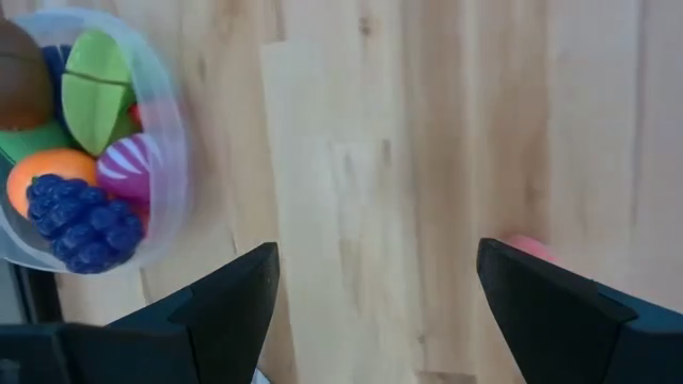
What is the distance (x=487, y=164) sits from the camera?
0.209 m

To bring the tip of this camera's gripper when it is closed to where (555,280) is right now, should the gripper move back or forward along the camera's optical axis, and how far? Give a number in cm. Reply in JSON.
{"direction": "back", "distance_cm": 3.5}

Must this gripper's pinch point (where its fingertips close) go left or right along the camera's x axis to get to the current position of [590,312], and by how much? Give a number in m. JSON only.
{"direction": "right", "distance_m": 0.035}

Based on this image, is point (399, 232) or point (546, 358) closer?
point (546, 358)

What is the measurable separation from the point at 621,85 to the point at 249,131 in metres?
0.225

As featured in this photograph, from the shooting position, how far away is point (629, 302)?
0.064m

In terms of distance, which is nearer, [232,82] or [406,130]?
[406,130]

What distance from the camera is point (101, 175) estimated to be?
0.206m

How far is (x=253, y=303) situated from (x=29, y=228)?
281mm

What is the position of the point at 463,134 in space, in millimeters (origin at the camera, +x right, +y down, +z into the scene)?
(72, -37, 209)

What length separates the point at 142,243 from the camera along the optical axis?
0.218 m

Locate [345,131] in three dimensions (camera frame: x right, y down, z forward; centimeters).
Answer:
(0.0, -4.2, 22.6)

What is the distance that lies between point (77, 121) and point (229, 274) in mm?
207

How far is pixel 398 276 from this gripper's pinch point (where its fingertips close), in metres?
0.132

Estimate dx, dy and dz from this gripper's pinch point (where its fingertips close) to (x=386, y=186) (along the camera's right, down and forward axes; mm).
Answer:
(17, -25, 116)

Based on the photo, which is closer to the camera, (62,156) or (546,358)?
(546,358)

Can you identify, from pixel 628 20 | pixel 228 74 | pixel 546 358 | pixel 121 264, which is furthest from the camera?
pixel 228 74

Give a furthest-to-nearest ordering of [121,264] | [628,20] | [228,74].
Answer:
[228,74] → [121,264] → [628,20]

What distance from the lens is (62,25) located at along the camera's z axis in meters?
0.209

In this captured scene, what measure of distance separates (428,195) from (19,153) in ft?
0.892

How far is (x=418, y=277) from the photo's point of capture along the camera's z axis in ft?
0.756

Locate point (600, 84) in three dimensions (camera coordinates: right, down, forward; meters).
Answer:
(0.140, -0.061, 0.188)

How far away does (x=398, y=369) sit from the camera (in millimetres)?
245

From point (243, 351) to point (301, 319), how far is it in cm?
18.6

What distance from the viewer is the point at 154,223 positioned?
21.6 cm

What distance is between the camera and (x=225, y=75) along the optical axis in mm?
240

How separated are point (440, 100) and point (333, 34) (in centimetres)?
7.9
